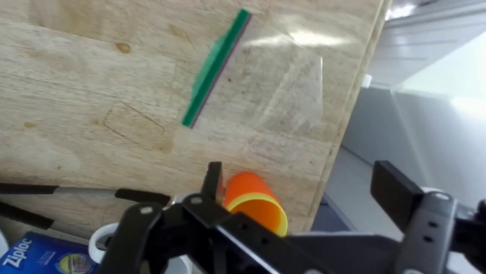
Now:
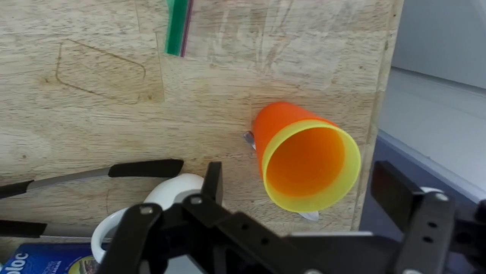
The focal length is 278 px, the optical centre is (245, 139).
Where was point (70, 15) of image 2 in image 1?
[127, 86]
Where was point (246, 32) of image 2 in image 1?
[238, 123]
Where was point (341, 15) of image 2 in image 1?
[303, 127]
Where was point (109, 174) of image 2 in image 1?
[115, 194]
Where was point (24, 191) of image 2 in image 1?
[51, 192]
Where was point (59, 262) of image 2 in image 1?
[54, 252]
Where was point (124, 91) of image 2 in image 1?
[145, 140]
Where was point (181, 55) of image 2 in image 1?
[191, 127]
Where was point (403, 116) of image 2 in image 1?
[356, 200]
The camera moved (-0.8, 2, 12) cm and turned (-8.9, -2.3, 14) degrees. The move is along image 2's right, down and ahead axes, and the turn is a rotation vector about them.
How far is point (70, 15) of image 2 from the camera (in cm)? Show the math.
In image 1: (127, 86)
Lens distortion: small
With the camera's turn undone = (127, 86) rotated by (8.9, 2.3, -14) degrees = (121, 71)
Disparity in y = 71 - 15 = 56 px
Pixels from centre = 71 - 139 = -68 px
Depth = (focal length × move down - pixels from centre × move ahead) / disparity = (278 × 2 - (-68) × 12) / 56 = (556 - (-816)) / 56 = 1372 / 56 = 24.5 cm
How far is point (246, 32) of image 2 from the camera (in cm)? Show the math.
In image 1: (238, 123)
Lens distortion: small
With the camera's turn undone = (238, 123) rotated by (8.9, 2.3, -14) degrees = (240, 80)
Disparity in y = 80 - 32 = 48 px
Pixels from centre = 80 - 139 = -59 px
Depth = (focal length × move down - pixels from centre × move ahead) / disparity = (278 × 2 - (-59) × 12) / 48 = (556 - (-708)) / 48 = 1264 / 48 = 26.3 cm
